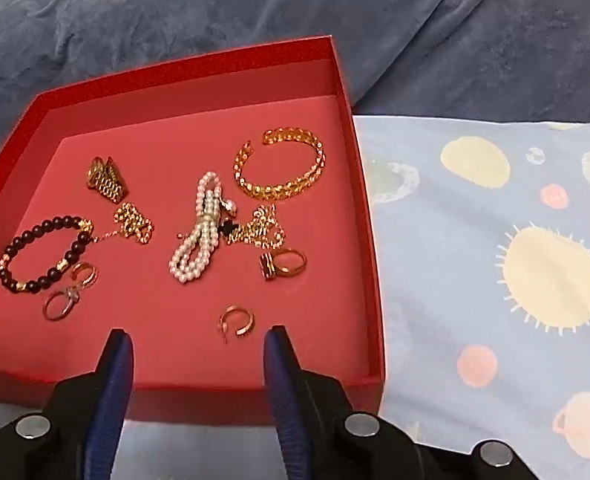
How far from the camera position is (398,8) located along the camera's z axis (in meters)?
0.615

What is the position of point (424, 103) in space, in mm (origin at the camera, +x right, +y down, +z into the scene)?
(214, -212, 692)

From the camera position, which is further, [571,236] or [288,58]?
[288,58]

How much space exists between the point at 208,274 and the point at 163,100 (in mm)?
160

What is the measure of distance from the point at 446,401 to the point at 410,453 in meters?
0.127

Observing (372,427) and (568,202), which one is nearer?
(372,427)

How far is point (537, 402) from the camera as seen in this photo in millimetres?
181

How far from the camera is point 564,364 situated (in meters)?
0.189

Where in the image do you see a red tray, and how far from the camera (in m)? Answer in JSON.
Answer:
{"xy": [151, 394], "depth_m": 0.159}

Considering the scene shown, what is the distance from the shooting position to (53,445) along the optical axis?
0.069m

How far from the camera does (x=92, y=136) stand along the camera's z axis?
1.122ft

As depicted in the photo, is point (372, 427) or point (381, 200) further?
point (381, 200)

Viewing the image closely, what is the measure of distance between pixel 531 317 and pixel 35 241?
0.307 meters

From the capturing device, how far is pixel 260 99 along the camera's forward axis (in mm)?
330

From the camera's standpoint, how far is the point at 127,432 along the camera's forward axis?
7.47 inches

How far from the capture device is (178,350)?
21.7 centimetres

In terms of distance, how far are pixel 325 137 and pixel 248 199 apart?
0.231 ft

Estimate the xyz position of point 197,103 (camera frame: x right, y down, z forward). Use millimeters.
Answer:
(-72, -104, 330)
